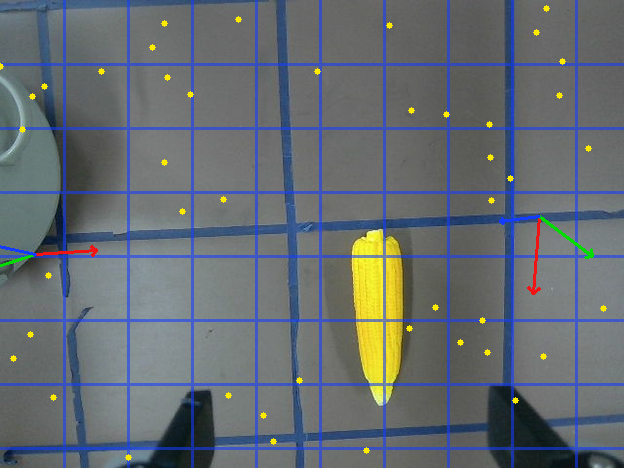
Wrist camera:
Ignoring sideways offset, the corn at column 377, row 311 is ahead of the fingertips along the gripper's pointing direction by 29.1 centimetres.
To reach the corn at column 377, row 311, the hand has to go right.
